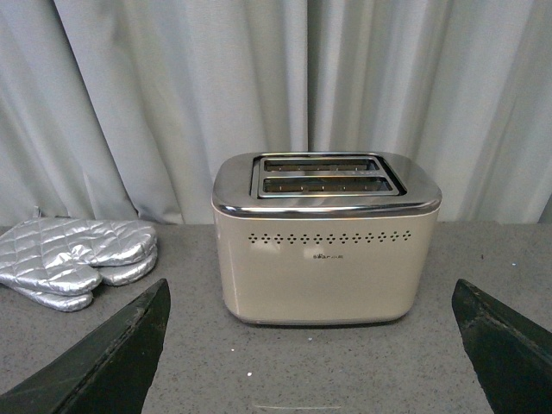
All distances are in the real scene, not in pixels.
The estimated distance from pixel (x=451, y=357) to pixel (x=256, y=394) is 0.23 m.
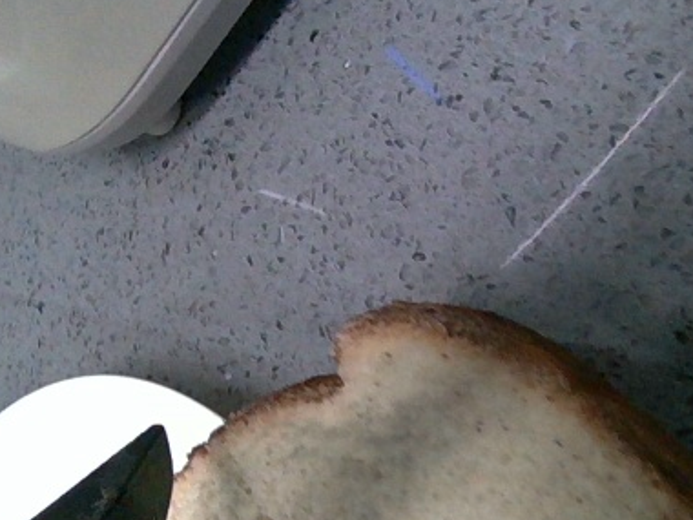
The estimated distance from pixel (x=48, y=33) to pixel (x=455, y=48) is 0.08 m.
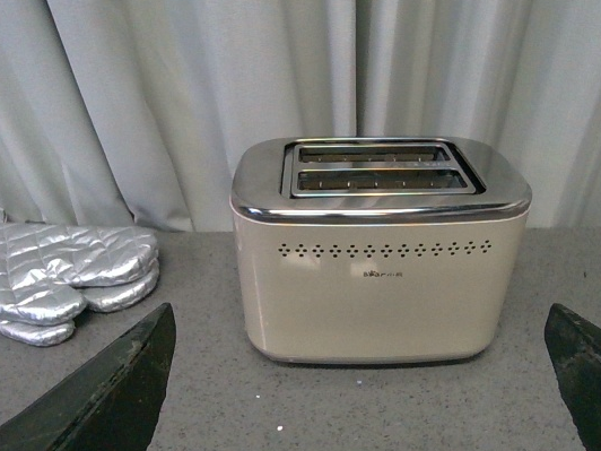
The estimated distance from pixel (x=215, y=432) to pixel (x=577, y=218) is 0.60 m.
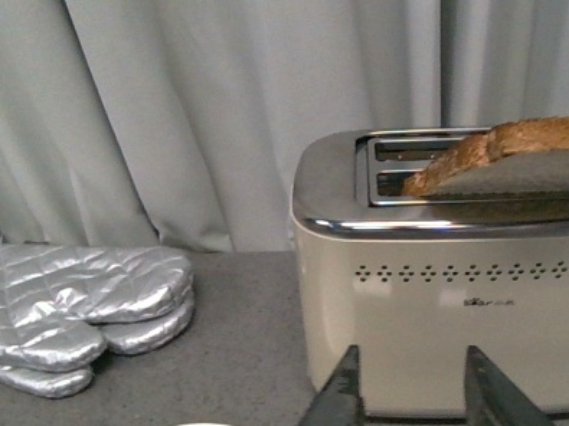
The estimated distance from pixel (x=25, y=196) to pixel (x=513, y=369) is 0.53 m.
